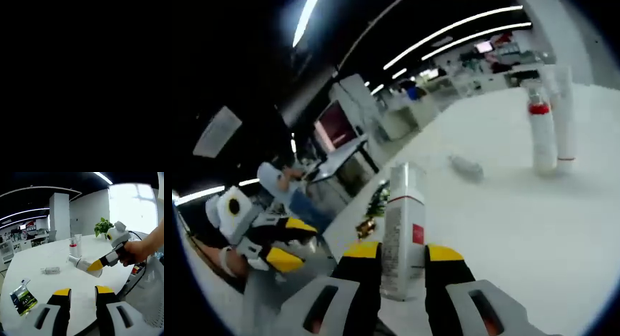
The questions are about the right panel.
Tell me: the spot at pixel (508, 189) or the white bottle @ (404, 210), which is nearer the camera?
the white bottle @ (404, 210)
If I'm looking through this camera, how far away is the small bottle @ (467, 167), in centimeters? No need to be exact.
29 cm
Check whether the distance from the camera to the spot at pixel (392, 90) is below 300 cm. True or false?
false
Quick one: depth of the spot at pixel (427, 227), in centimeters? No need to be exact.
26 cm
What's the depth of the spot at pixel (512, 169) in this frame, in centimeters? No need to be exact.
24 cm
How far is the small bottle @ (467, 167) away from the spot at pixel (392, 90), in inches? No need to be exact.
195 in
